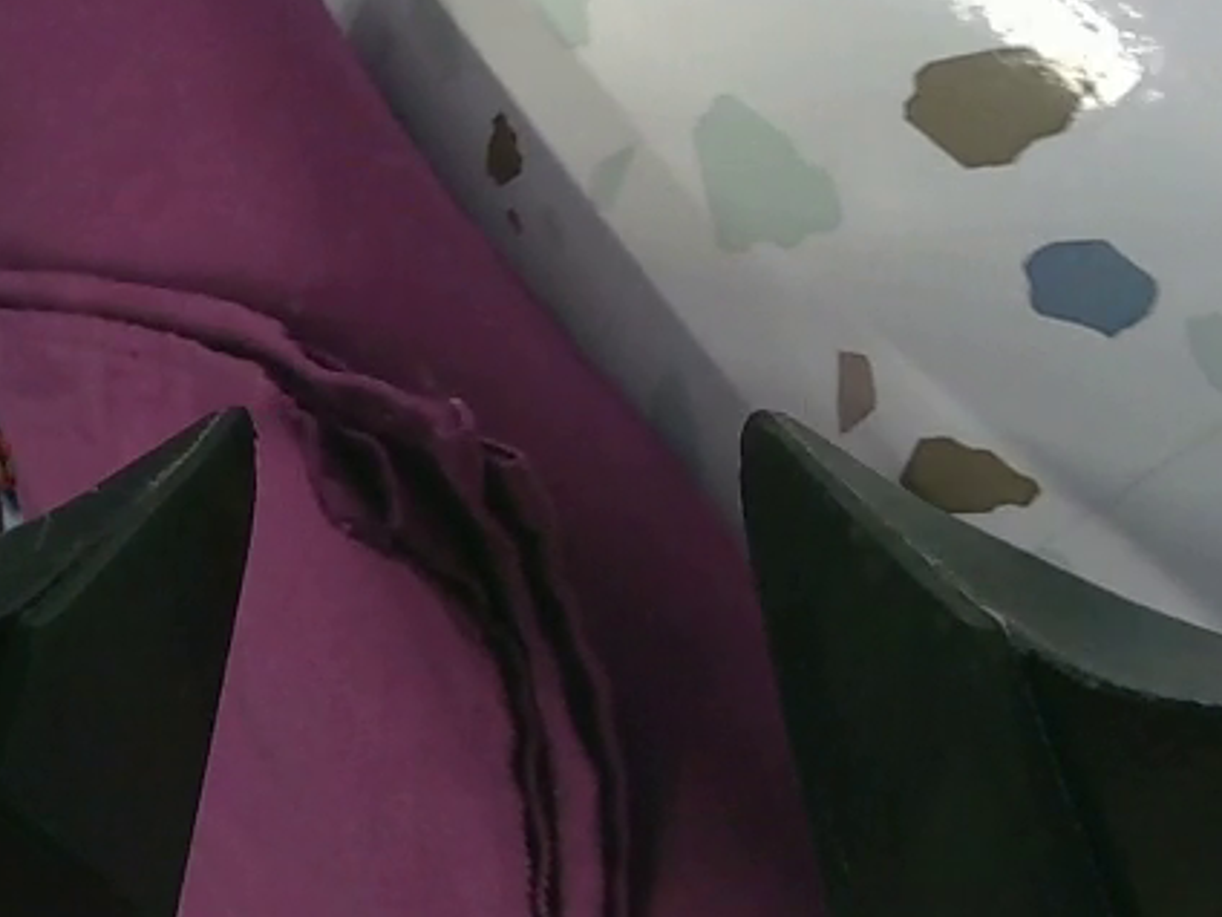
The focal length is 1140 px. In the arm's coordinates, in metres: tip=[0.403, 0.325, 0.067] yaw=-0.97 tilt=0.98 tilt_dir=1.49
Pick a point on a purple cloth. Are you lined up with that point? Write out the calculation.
Purple cloth: at (500, 756)
Going straight down, the gripper lands at: (496, 437)
Offset right in the image ≈ 0.013 m
Offset up in the image ≈ -0.038 m
Image right, in the arm's axes = (cos(yaw), sin(yaw)) = (cos(-0.97), sin(-0.97)) = (0.565, -0.825)
Image up, in the arm's axes = (-sin(yaw), cos(yaw)) = (0.825, 0.565)
Move = offset right * image right + offset up * image up = 0.013 * (0.565, -0.825) + (-0.038) * (0.825, 0.565) = (-0.024, -0.032) m
Target = tip + move = (0.403, 0.325) + (-0.024, -0.032) = (0.379, 0.293) m
Distance to move = sqrt((-0.024)^2 + (-0.032)^2) = 0.040 m
Lined up (within 0.02 m)? 0.040 >= 0.02, so no
